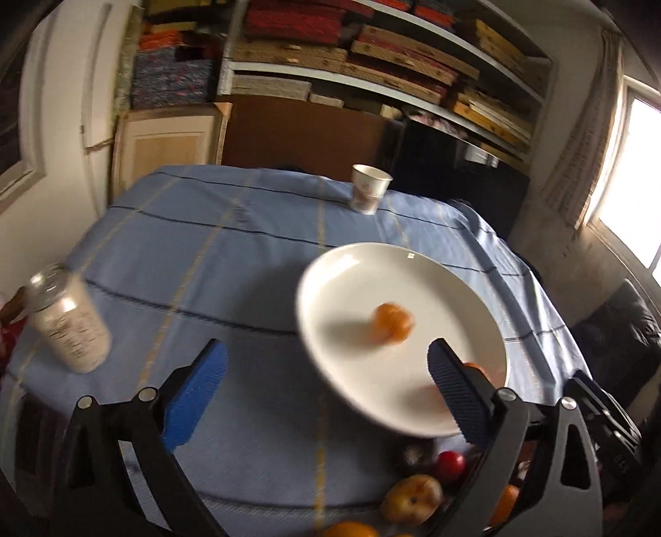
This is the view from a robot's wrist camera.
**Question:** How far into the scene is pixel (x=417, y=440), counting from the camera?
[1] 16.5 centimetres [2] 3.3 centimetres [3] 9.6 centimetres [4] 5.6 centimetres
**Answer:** [1]

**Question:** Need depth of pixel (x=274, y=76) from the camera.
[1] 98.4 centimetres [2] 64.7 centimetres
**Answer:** [1]

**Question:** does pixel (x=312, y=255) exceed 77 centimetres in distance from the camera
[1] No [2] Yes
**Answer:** [1]

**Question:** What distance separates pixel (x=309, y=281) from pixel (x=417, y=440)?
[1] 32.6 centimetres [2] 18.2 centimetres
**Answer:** [2]

